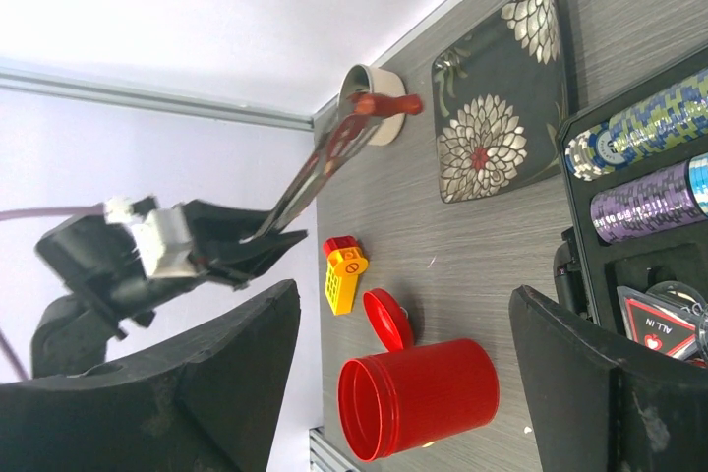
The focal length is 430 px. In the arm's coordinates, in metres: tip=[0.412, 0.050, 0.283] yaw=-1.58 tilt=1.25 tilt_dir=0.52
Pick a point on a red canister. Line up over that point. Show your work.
Red canister: at (418, 392)
Where the gripper would land: (695, 285)
Offset right in the picture ≈ -0.236 m
Offset up in the picture ≈ -0.112 m
Picture right, in the arm's axes = (cos(yaw), sin(yaw)) = (cos(-1.58), sin(-1.58)) = (-0.009, -1.000)
Picture up, in the arm's axes = (-sin(yaw), cos(yaw)) = (1.000, -0.009)
Move = offset right × picture right + offset up × picture up = -0.236 × (-0.009, -1.000) + (-0.112) × (1.000, -0.009) = (-0.110, 0.237) m
New position = tip + move = (0.412, 0.050) + (-0.110, 0.237) = (0.302, 0.287) m
Length of the move = √((-0.110)² + 0.237²) = 0.261 m
Lined up already (within 0.02 m)? 0.261 ≥ 0.02, so no
